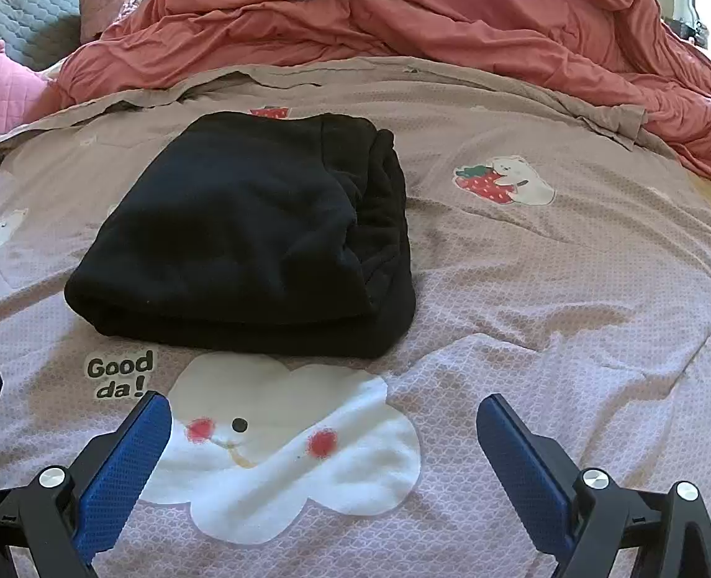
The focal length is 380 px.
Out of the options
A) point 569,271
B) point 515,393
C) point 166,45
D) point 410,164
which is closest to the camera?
point 515,393

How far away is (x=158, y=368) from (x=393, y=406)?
0.13m

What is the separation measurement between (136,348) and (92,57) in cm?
76.0

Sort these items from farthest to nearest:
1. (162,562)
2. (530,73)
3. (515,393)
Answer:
1. (530,73)
2. (515,393)
3. (162,562)

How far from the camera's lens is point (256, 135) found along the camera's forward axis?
0.29 metres

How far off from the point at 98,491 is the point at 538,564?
0.16 meters

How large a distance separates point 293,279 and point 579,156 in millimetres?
365

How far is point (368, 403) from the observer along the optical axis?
161 mm

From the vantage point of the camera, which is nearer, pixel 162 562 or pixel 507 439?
pixel 507 439

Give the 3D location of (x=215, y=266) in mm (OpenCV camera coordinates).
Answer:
(-72, -12, 188)

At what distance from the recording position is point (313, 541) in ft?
0.41

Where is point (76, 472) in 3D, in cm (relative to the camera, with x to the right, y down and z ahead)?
(-6.1, 4.1, 6.0)

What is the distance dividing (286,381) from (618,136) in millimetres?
578

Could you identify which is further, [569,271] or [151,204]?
[569,271]

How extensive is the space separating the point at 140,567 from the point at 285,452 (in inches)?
3.39

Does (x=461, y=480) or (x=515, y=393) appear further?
(x=515, y=393)

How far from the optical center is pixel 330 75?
0.52 meters

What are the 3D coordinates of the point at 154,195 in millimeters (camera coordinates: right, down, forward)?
(-125, -59, 210)

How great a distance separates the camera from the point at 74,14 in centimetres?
78.5

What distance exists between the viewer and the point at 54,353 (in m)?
0.18

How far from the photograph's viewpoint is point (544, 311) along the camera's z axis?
0.21 meters

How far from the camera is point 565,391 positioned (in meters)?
0.17

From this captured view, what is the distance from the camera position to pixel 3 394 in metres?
0.16
